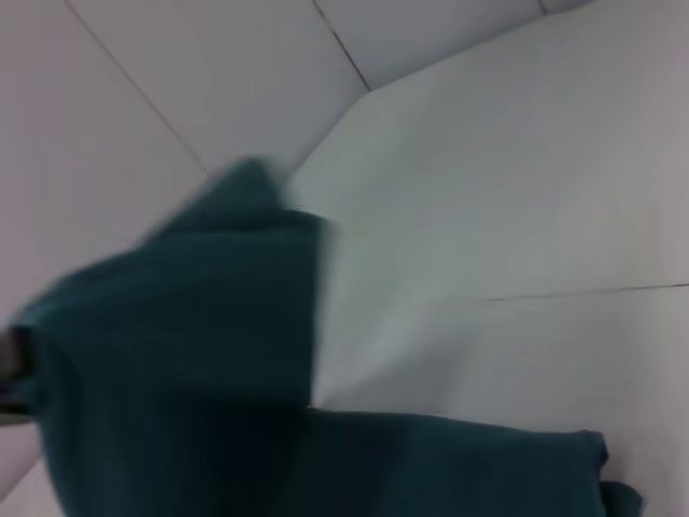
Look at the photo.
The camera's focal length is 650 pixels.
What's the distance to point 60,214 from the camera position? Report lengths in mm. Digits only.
882

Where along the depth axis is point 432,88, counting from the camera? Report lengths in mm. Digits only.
1037

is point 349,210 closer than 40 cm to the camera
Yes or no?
no

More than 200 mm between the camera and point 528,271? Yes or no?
yes

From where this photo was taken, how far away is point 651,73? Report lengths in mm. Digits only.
647

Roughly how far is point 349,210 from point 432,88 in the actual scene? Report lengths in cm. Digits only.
30.8

